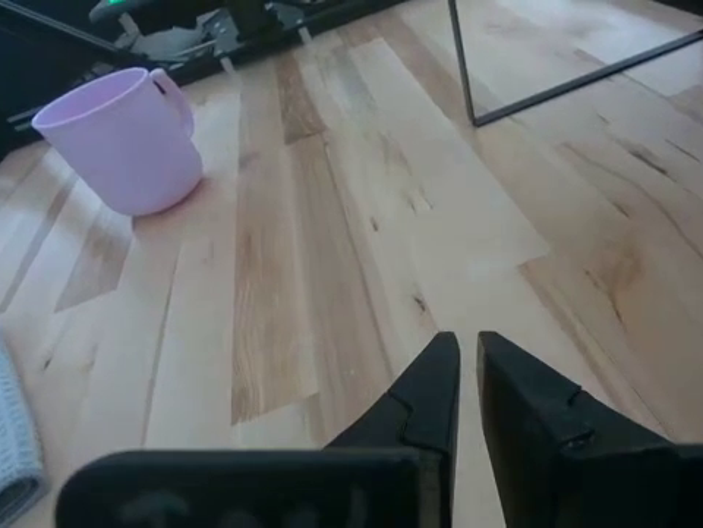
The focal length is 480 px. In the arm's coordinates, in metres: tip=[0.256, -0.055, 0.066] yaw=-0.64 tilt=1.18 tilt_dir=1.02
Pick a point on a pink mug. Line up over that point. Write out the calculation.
Pink mug: pixel (117, 125)
Going straight down, the gripper lands at: (503, 494)
Error right in the image ≈ -0.231 m
Error up in the image ≈ 0.242 m
Image right, in the arm's axes = (cos(yaw), sin(yaw)) = (cos(-0.64), sin(-0.64)) = (0.802, -0.597)
Image up, in the arm's axes = (-sin(yaw), cos(yaw)) = (0.597, 0.802)
Move = error right × image right + error up × image up = -0.231 × (0.802, -0.597) + 0.242 × (0.597, 0.802) = (-0.041, 0.332) m
Target = tip + move = (0.256, -0.055) + (-0.041, 0.332) = (0.215, 0.277) m
Distance to move = √((-0.041)² + 0.332²) = 0.335 m
Lined up before moving (within 0.02 m)? 0.335 ≥ 0.02, so no
